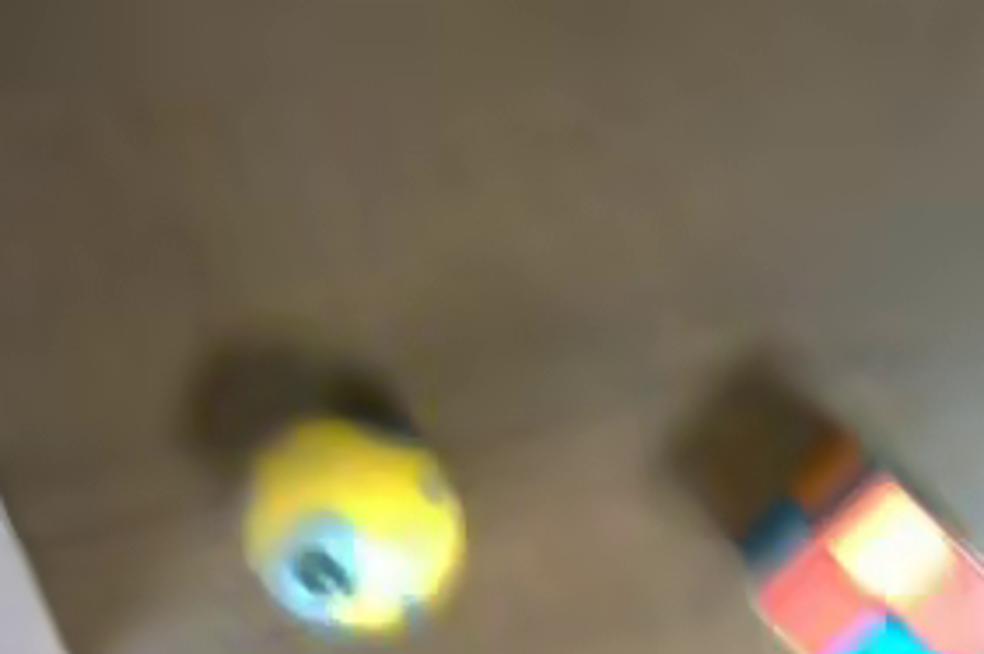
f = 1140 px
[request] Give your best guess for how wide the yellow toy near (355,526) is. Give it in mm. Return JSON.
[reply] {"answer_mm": 57}
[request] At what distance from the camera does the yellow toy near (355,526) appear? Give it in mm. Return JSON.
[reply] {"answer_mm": 291}
